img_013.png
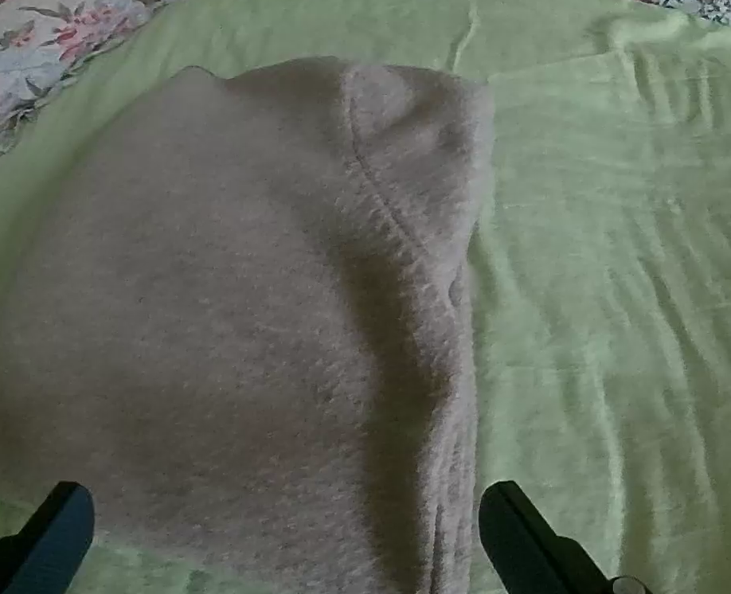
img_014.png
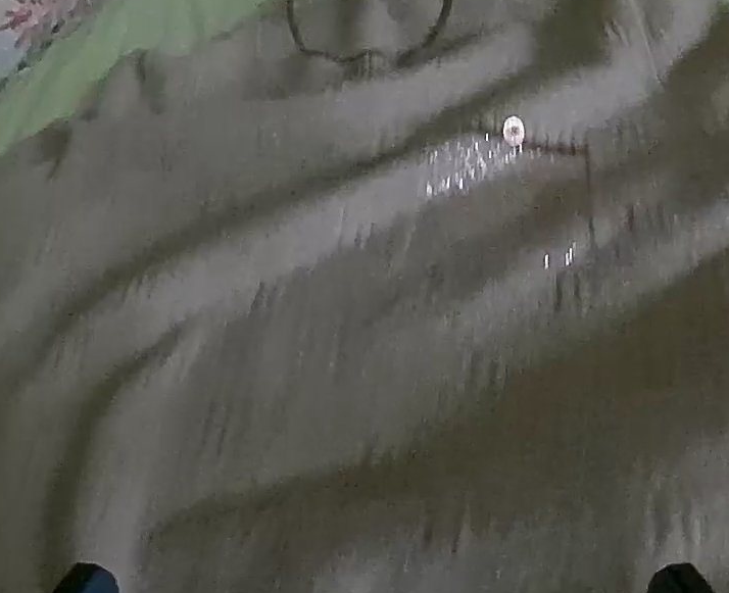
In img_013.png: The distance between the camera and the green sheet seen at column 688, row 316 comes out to 0.20 metres.
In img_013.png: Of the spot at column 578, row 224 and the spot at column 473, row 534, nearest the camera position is the spot at column 473, row 534.
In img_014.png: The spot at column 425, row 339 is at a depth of 0.24 metres.
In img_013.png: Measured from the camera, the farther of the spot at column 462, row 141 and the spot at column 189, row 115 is the spot at column 189, row 115.
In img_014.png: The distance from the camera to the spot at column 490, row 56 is 0.38 metres.
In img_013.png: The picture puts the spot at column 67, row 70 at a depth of 0.45 metres.
